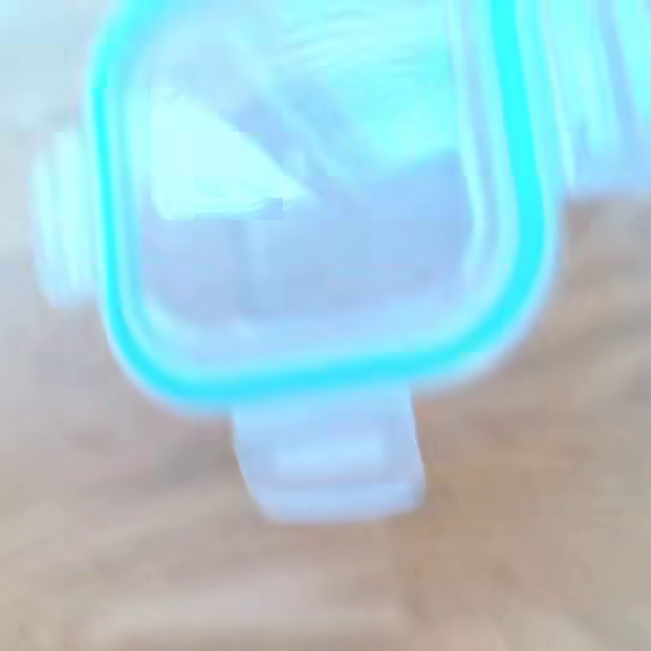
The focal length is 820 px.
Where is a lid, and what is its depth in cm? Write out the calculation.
Position in the image: (315, 206)
Edge pixels: (37, 260), (554, 260)
Size in pixels = 554 - 37 = 517 px
Real size ~ 19.7 cm
Depth = focal length * real size / size in pixels = 820 * 19.7 / 517 = 31.2 cm
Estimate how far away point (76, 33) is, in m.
0.341
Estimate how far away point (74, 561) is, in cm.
31.3
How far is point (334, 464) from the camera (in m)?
0.276
